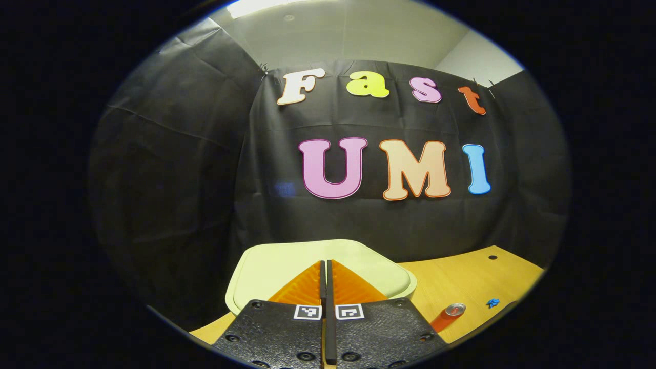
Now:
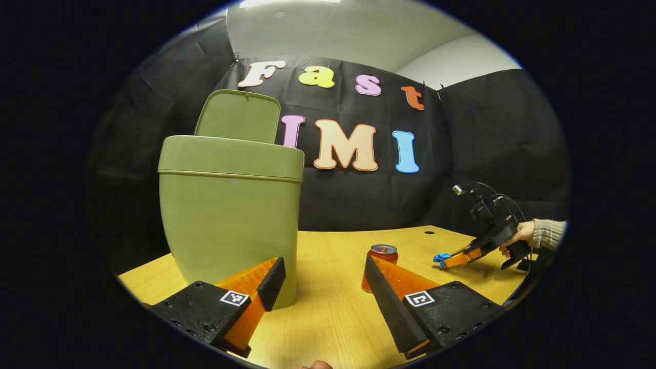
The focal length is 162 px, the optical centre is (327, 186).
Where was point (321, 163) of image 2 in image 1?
[392, 194]
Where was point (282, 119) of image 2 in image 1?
[340, 143]
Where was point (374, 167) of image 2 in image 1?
[447, 192]
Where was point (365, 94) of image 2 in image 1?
[426, 101]
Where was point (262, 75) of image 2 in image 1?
[302, 88]
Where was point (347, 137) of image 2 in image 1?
[417, 159]
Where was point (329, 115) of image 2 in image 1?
[393, 133]
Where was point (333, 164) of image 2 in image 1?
[404, 194]
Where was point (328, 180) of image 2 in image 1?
[398, 212]
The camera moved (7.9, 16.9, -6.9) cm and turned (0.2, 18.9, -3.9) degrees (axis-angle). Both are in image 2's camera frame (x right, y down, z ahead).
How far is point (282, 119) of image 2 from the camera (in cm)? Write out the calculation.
Same point in image 1: (340, 143)
Lens distortion: too large to triangulate
Estimated depth ≈ 70.8 cm
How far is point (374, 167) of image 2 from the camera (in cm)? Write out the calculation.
Same point in image 1: (447, 192)
Lens distortion: too large to triangulate
Estimated depth ≈ 78.3 cm
